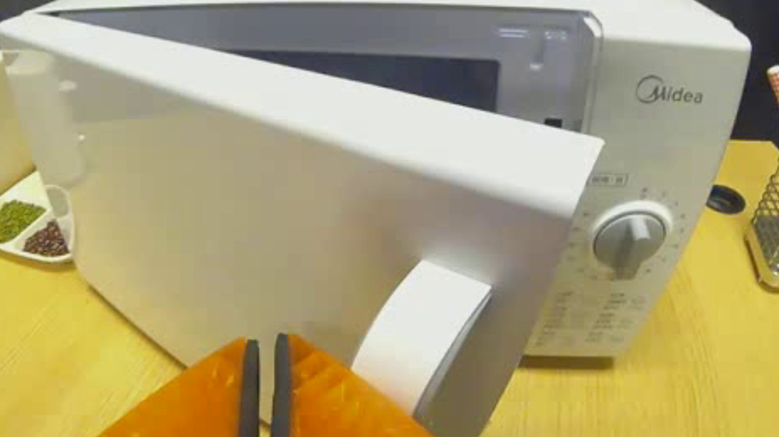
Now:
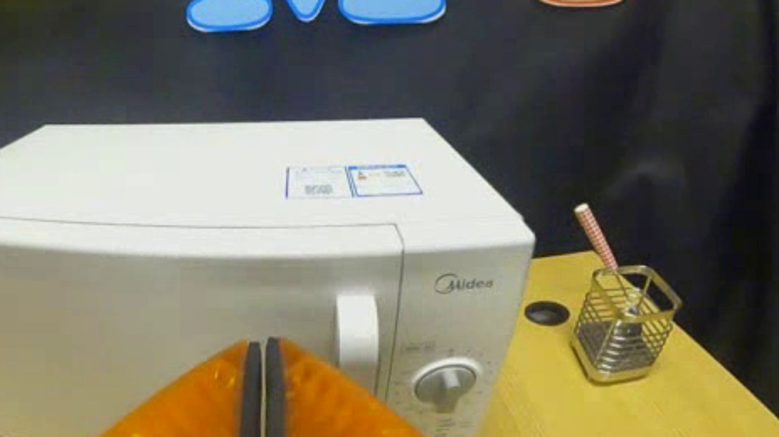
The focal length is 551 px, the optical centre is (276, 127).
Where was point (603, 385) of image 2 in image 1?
[771, 292]
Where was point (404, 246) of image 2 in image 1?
[602, 34]
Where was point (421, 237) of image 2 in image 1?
[622, 27]
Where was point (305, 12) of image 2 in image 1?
out of view
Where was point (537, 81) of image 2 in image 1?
out of view
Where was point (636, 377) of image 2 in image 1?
out of view
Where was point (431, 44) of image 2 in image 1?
out of view
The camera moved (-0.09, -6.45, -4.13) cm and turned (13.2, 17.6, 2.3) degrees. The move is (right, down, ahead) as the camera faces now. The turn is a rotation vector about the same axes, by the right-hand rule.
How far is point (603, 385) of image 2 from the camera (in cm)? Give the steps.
Same point in image 1: (771, 292)
Lens distortion: too large to triangulate
Depth by eye ≈ 38.3 cm
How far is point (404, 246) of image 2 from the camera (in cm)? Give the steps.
Same point in image 1: (602, 34)
Lens distortion: too large to triangulate
Depth by eye ≈ 25.2 cm
